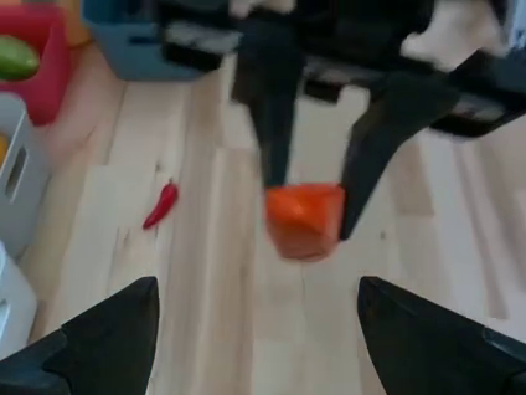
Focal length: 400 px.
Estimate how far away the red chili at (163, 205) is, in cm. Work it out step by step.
Real span ≈ 4.8 cm
Edge pixels: (152, 226), (175, 183)
Span in pixels = √((175 − 152)² + (226 − 183)²) = 49 px
Distance = focal length × real span ÷ span in pixels = 400 × 4.8 ÷ 49 = 39.2 cm
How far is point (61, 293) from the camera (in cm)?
35.4
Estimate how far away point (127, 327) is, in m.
0.080
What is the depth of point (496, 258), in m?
0.370
